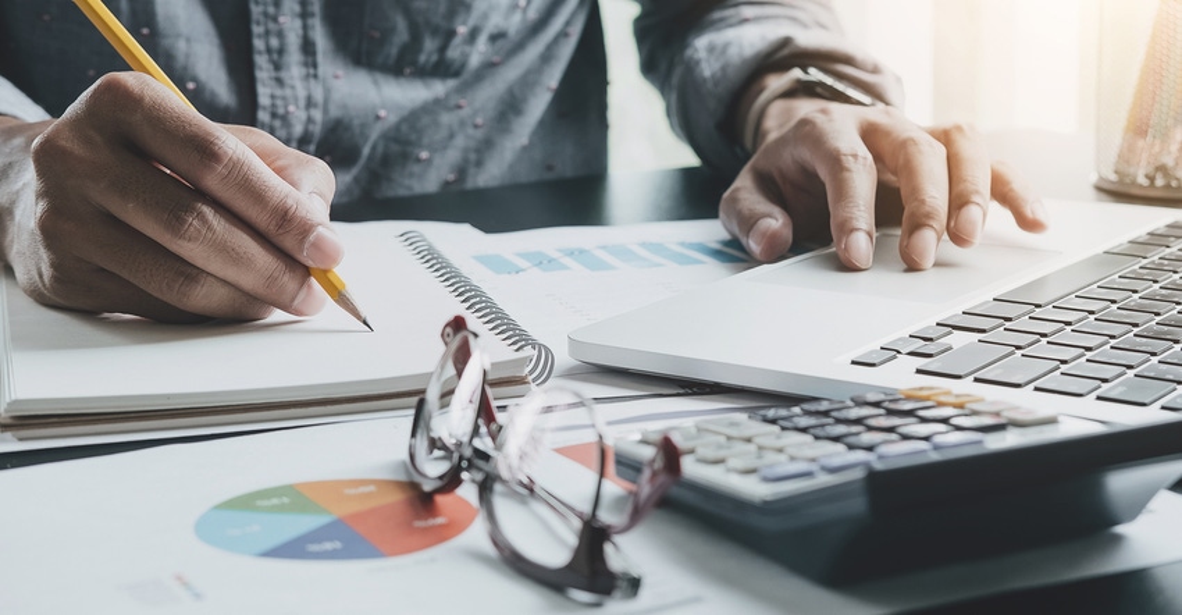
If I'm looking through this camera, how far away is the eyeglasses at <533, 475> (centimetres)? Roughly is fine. 86 centimetres.
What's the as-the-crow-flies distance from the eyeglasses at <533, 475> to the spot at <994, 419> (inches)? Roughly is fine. 8 inches.
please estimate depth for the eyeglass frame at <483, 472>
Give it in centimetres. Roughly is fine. 81 centimetres.
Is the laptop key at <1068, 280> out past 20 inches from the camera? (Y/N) Y.
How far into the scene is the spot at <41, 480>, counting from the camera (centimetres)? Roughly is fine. 89 centimetres.
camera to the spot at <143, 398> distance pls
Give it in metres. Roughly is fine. 0.96 metres.
